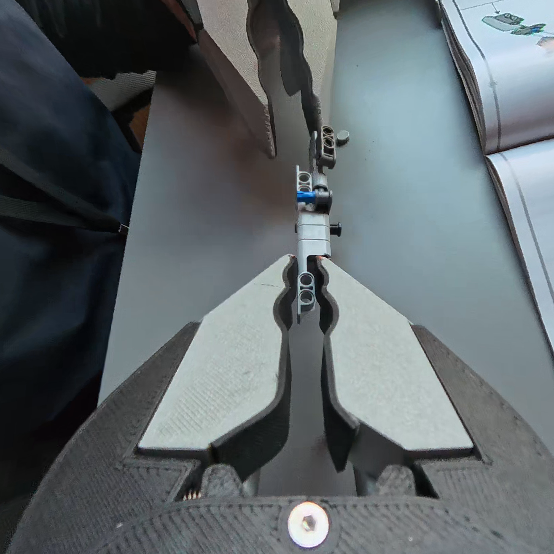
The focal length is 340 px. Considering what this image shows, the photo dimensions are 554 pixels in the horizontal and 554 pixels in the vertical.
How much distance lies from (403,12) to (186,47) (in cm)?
18.2

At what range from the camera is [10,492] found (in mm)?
298

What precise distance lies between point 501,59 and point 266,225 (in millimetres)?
153

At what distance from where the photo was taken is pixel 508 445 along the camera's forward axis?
60mm

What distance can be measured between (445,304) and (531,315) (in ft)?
0.12

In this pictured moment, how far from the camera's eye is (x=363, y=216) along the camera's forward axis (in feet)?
0.62

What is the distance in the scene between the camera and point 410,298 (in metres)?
0.16

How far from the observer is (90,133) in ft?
1.03

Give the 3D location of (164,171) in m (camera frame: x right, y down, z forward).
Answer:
(-0.084, -0.080, 0.273)

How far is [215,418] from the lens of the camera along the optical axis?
0.228 ft

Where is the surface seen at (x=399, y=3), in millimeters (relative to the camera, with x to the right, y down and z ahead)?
(92, -201, 253)

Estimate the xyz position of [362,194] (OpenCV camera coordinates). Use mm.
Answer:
(51, -48, 196)

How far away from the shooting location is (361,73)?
238 millimetres

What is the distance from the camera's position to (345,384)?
0.246ft

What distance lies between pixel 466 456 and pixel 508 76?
7.46 inches

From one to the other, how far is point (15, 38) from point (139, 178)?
0.12 meters

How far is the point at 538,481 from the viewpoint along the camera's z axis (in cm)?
5.4
